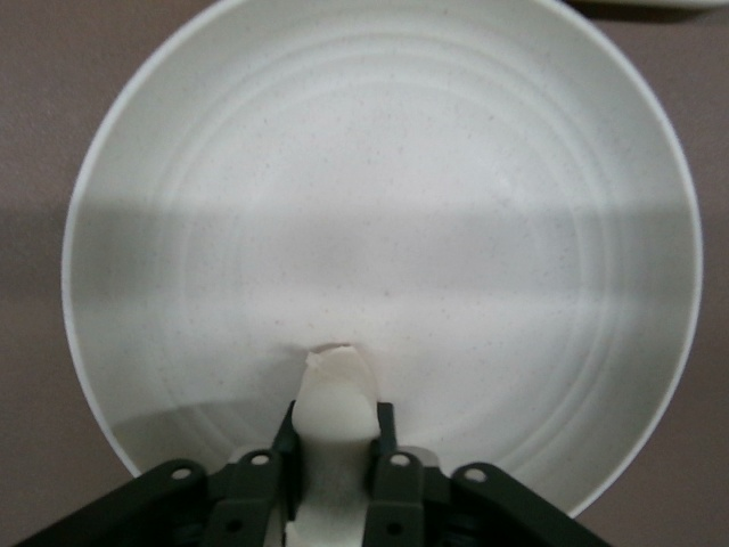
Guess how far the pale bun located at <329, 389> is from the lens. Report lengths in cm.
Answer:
13.3
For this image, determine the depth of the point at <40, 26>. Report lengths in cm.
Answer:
13.7
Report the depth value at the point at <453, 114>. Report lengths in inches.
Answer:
5.8
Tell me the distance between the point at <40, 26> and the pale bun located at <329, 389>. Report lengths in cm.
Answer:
14.4
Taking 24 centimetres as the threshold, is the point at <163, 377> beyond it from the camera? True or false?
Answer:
false
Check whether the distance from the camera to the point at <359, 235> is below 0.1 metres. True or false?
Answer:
false
